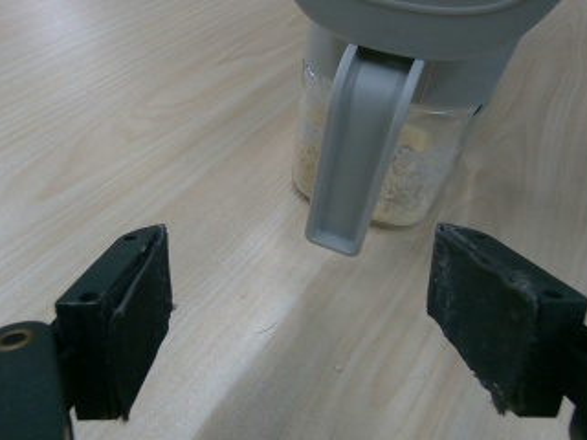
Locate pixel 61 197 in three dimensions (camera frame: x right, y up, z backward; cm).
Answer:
(-11.5, 1.1, -19.0)

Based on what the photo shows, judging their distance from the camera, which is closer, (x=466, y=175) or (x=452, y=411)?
(x=452, y=411)

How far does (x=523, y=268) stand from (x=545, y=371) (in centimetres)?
1.8

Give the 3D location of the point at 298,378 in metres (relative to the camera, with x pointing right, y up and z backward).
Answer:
(0.001, -0.057, -0.143)

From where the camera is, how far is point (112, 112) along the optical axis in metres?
0.24

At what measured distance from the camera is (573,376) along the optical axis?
0.07 metres

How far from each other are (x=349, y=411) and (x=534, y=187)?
15.9cm

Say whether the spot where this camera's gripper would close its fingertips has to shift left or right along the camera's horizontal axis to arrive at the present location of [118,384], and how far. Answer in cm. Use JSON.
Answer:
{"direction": "left", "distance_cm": 3.2}

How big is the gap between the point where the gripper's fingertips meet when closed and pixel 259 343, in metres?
0.06

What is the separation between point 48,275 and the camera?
16.1cm

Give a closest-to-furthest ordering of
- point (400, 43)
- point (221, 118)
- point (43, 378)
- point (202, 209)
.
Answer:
1. point (43, 378)
2. point (400, 43)
3. point (202, 209)
4. point (221, 118)

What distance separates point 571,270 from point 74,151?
25.4 cm

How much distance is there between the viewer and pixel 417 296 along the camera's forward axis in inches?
6.68

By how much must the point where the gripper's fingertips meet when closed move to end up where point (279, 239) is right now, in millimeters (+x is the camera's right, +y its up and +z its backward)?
(-9, -1, -70)

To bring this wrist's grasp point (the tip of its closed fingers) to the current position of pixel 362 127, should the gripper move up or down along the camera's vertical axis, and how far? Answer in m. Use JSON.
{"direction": "up", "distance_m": 0.036}

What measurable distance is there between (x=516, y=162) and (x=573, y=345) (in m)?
0.19

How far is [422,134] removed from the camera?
0.15 m

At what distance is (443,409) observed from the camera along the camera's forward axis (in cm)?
14.1

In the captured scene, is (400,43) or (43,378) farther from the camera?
(400,43)

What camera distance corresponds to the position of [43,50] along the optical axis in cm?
28.1

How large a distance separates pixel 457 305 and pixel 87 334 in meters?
0.07

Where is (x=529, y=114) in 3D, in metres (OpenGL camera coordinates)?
(0.152, 0.068, -0.265)

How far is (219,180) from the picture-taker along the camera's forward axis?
0.21 meters

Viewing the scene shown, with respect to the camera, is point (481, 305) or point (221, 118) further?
point (221, 118)

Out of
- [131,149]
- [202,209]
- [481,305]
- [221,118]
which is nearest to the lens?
[481,305]

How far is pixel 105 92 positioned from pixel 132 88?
0.02 meters

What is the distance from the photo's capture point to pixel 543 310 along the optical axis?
0.07 meters
